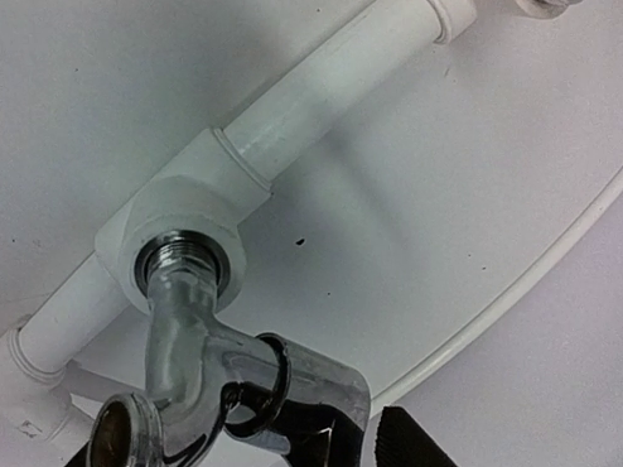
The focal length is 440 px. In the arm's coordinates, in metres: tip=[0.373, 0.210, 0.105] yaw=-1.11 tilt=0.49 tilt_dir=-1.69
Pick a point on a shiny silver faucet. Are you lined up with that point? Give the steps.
Shiny silver faucet: pixel (283, 398)
Going straight down, the gripper lands at: (270, 427)
Offset right in the picture ≈ 0.004 m
Offset up in the picture ≈ 0.012 m
Picture right, in the arm's axes = (cos(yaw), sin(yaw)) = (cos(-1.11), sin(-1.11)) = (0.445, -0.896)
Picture up, in the arm's axes = (-sin(yaw), cos(yaw)) = (0.896, 0.445)
Move = offset right × picture right + offset up × picture up = 0.004 × (0.445, -0.896) + 0.012 × (0.896, 0.445) = (0.013, 0.002) m
Target = tip + move = (0.373, 0.210) + (0.013, 0.002) = (0.386, 0.212) m
Length of the move = √(0.013² + 0.002²) = 0.013 m
Lined up (within 0.02 m)? 0.013 < 0.02, so yes
